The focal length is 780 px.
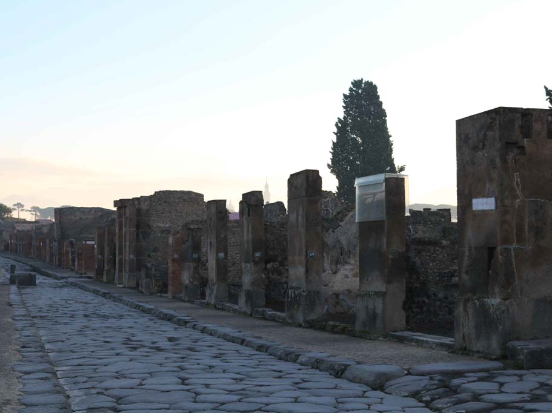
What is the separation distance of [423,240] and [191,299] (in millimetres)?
7060

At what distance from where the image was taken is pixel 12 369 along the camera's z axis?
7.19m

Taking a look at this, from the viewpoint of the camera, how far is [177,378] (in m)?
6.90

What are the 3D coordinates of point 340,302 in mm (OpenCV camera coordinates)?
(1114, 1671, 13580)

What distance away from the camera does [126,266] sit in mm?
26452

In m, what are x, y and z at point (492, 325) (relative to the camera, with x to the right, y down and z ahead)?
(2.04, 1.12, 7.35)

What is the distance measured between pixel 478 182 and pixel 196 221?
680 inches

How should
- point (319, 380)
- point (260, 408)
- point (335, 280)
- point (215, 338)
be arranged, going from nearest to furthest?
1. point (260, 408)
2. point (319, 380)
3. point (215, 338)
4. point (335, 280)

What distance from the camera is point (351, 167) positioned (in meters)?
52.3

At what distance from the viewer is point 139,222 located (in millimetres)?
27184

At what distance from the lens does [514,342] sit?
23.2 ft

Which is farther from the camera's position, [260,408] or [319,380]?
[319,380]

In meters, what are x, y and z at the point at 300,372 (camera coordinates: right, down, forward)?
(0.23, 1.55, 7.29)

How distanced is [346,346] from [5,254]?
65419 millimetres

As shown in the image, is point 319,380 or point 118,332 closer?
point 319,380

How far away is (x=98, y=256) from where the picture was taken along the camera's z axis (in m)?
31.8

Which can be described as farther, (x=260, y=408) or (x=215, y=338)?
(x=215, y=338)

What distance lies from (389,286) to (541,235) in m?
2.52

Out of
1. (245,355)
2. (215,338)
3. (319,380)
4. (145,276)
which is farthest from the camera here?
(145,276)

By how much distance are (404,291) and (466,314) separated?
2101mm

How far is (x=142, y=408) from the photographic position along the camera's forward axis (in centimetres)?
549

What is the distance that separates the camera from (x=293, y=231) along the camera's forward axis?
12.3m

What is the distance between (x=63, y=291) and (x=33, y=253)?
123 feet
